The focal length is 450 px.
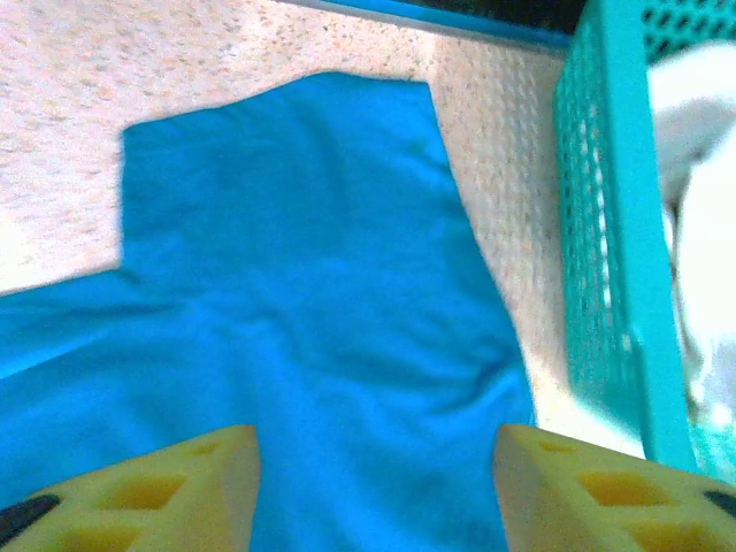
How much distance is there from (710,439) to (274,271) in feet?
0.730

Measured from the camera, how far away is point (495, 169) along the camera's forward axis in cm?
25.7

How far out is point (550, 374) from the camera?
23.6cm

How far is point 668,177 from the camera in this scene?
20.9 cm

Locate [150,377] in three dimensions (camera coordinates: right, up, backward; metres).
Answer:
(-0.101, -0.044, -0.205)

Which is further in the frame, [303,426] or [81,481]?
[303,426]

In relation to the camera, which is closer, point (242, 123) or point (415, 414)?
point (415, 414)

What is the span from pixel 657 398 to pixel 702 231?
0.378ft

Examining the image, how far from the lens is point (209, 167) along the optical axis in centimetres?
23.3

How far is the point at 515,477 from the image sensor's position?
0.080 meters

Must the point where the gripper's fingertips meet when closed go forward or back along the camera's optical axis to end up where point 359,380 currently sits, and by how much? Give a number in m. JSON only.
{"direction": "forward", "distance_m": 0.125}

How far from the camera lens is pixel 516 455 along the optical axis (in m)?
0.080

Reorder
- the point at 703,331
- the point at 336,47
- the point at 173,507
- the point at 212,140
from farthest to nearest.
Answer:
the point at 336,47 > the point at 212,140 > the point at 703,331 > the point at 173,507

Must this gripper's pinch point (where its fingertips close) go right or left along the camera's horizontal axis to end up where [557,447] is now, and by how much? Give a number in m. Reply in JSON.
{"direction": "right", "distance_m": 0.031}

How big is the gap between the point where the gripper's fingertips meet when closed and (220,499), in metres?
0.033

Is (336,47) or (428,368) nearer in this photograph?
(428,368)

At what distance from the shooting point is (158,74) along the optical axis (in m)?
0.242

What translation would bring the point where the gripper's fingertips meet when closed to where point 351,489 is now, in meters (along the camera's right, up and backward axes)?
(-0.010, -0.062, -0.114)

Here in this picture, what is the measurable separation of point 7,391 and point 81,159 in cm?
11.5

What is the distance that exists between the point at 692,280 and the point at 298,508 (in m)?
0.208

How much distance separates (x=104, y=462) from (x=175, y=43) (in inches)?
8.56

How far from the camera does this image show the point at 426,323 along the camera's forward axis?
0.230m

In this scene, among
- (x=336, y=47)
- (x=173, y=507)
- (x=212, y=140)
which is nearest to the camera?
(x=173, y=507)

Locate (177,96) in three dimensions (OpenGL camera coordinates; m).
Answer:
(-0.103, 0.099, -0.240)

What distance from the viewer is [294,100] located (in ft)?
0.810

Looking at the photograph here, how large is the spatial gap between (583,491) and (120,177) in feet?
0.788

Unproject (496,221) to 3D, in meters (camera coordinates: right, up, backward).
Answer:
(0.070, 0.033, -0.250)
